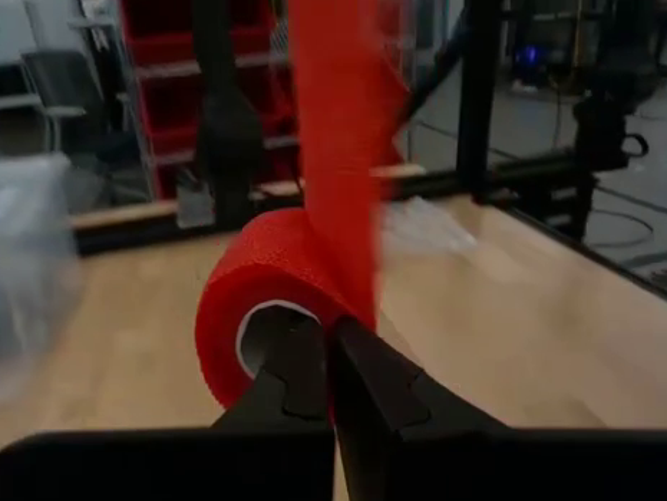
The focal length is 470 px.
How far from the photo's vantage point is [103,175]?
9.890ft

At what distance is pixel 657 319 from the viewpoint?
426 millimetres

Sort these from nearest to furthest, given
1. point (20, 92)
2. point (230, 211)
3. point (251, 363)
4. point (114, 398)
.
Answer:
point (251, 363)
point (114, 398)
point (230, 211)
point (20, 92)

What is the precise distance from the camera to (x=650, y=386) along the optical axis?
1.157 feet

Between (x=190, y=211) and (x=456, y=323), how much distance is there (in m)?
0.415

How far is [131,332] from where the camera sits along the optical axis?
0.438 meters

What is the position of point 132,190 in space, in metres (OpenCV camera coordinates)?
(-1.357, -0.408, 3.019)

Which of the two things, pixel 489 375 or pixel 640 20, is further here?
pixel 640 20

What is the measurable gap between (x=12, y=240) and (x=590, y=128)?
0.816 m

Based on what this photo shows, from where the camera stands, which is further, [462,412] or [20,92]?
[20,92]

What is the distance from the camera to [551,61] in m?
5.283

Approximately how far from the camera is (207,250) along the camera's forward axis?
597 millimetres

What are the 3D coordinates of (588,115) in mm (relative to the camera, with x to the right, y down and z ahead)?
(404, -215, 774)

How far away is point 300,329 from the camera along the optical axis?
0.093m

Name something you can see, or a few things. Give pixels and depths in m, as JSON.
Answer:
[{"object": "roll", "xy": [258, 303], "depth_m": 0.101}]

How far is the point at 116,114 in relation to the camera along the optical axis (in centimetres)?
306.3

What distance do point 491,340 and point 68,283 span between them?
0.439 m

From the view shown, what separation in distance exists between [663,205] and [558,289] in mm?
2625
